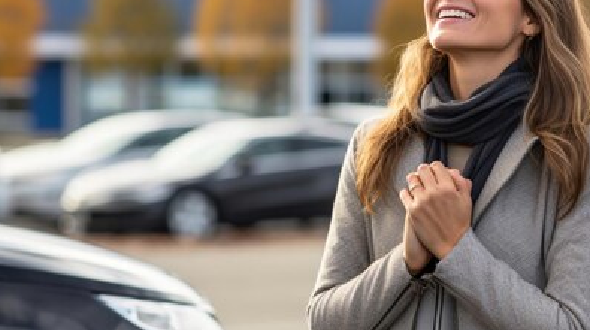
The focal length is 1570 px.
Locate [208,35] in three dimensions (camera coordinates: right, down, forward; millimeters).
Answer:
(-2507, -3762, 45619)

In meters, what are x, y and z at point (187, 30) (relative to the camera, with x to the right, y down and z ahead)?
(-3.35, -4.19, 49.14)

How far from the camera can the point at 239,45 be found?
45.2m

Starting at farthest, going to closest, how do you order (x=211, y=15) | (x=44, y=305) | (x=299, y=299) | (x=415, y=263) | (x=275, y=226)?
(x=211, y=15)
(x=275, y=226)
(x=299, y=299)
(x=44, y=305)
(x=415, y=263)

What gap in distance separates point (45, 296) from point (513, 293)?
2.25 m

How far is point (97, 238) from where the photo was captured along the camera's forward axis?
59.0 feet

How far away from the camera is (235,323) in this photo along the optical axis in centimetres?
1053

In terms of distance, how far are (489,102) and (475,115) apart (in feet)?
0.11

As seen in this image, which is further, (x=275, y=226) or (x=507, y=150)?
(x=275, y=226)

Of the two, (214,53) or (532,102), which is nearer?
(532,102)

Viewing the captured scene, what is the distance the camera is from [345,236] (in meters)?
2.85

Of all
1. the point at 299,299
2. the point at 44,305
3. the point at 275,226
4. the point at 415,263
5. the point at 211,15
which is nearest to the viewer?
the point at 415,263

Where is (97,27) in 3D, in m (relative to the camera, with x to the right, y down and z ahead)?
(-5.61, -3.92, 45.00)

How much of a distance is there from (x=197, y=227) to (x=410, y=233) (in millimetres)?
15658

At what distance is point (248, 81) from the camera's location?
45319mm

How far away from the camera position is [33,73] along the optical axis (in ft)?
162

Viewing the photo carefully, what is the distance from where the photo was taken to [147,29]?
4486 centimetres

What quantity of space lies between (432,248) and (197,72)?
47.1 m

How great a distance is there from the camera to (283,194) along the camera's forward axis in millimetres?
18616

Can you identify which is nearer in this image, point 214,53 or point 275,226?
point 275,226

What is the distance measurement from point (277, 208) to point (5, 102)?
112 feet

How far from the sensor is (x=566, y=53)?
2.75 meters

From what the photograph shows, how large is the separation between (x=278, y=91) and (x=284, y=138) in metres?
28.1
